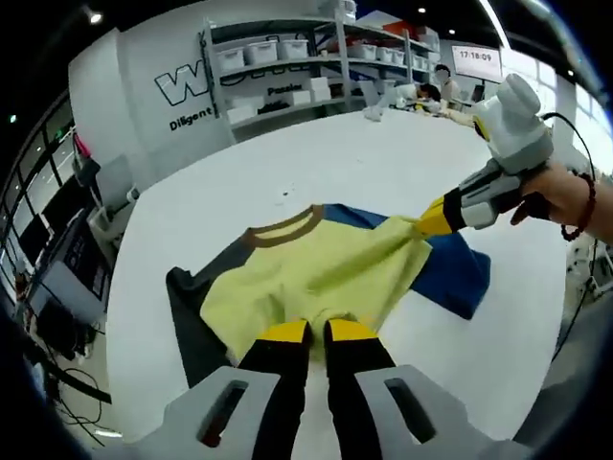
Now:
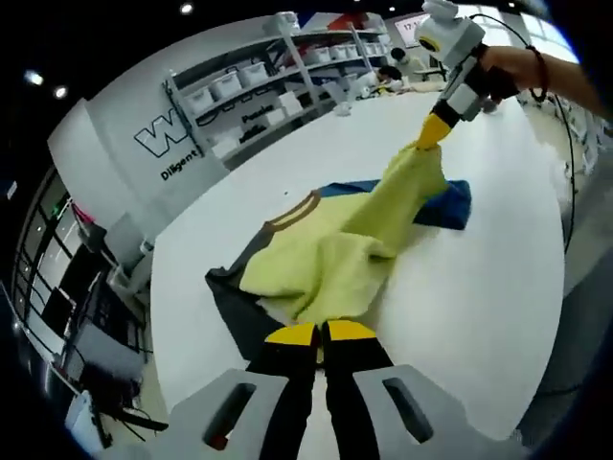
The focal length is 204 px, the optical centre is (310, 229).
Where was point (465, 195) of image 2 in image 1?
[483, 275]
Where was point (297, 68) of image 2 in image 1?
[339, 57]
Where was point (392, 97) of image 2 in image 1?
[427, 117]
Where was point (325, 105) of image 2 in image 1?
[354, 102]
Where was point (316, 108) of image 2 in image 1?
[345, 102]
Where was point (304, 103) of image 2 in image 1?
[334, 92]
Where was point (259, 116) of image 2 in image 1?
[285, 92]
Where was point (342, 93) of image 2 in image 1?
[375, 95]
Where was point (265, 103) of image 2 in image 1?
[295, 82]
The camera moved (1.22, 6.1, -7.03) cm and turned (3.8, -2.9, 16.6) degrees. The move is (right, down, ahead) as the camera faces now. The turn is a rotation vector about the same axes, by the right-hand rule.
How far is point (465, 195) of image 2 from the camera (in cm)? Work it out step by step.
Same point in image 1: (483, 275)
Lens distortion: too large to triangulate
Depth ≈ 25.0 cm
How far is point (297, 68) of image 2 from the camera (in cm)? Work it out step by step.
Same point in image 1: (339, 57)
Lens distortion: too large to triangulate
Depth ≈ 191.8 cm
